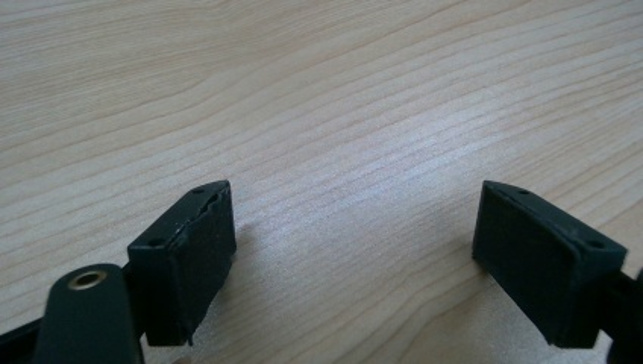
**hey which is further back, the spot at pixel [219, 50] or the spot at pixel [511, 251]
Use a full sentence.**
Out of the spot at pixel [219, 50] and the spot at pixel [511, 251], the one further from the camera is the spot at pixel [219, 50].

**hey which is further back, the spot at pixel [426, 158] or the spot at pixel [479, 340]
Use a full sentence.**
Out of the spot at pixel [426, 158] and the spot at pixel [479, 340], the one further from the camera is the spot at pixel [426, 158].

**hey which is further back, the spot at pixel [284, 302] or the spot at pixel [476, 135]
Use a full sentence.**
Out of the spot at pixel [284, 302] and the spot at pixel [476, 135], the one further from the camera is the spot at pixel [476, 135].

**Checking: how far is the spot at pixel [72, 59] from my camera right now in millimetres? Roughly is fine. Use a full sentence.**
The spot at pixel [72, 59] lies at roughly 143 millimetres from the camera.

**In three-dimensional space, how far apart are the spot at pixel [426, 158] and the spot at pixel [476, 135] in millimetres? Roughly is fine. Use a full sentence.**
The 3D distance between the spot at pixel [426, 158] and the spot at pixel [476, 135] comes to 23 millimetres.

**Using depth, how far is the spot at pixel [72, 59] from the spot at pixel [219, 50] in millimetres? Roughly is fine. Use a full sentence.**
The distance of the spot at pixel [72, 59] from the spot at pixel [219, 50] is about 65 millimetres.

